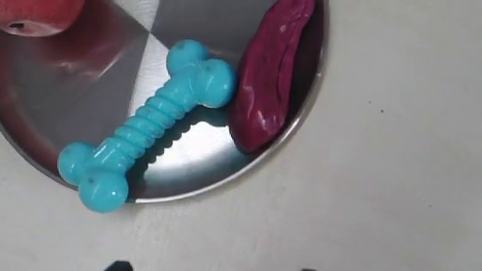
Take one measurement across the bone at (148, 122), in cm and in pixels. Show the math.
Physical size ≈ 12.4 cm
Endpoints: (79, 190), (213, 59)
Size in pixels = sqrt((213 - 79)^2 + (190 - 59)^2) = 187 px
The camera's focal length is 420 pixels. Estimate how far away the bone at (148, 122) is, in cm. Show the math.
Depth = focal length * physical size / size in pixels = 420 * 12.4 / 187 = 27.9 cm
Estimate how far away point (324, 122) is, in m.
0.309
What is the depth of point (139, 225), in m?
0.309
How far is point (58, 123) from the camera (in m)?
0.317
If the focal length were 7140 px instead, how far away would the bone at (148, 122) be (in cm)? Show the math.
Depth = focal length * physical size / size in pixels = 7140 * 12.4 / 187 = 473.5 cm
